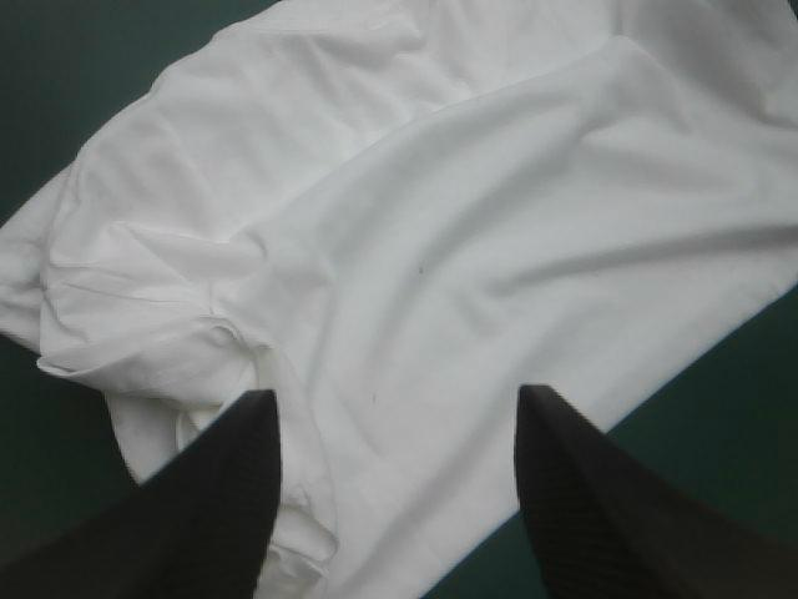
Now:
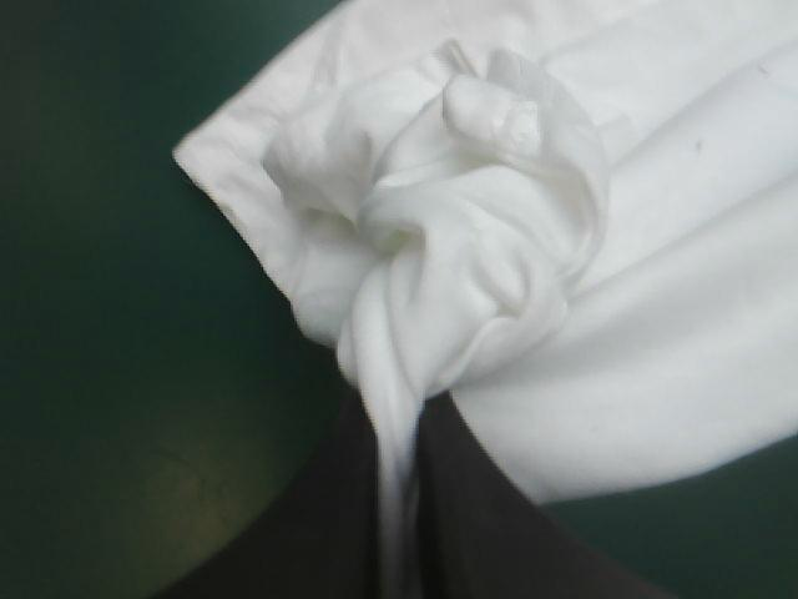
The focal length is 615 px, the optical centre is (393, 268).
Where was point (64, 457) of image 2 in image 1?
out of view
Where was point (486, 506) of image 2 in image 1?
on the gripper
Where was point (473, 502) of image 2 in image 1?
on the gripper
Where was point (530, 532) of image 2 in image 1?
on the gripper
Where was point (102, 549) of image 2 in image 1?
out of view
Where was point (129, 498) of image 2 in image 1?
out of view
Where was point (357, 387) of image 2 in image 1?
on the gripper
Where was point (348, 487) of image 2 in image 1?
on the gripper
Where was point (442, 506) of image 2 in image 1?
on the gripper
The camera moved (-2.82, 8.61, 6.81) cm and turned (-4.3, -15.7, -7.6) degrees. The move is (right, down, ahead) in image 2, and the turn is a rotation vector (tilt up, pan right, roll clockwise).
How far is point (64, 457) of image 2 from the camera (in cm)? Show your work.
Same point in image 1: out of view, so can't triangulate
Depth by eye ≈ 27.4 cm
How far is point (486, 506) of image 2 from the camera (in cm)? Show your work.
Same point in image 1: it moves with the camera, so can't triangulate
Depth by eye ≈ 7.6 cm
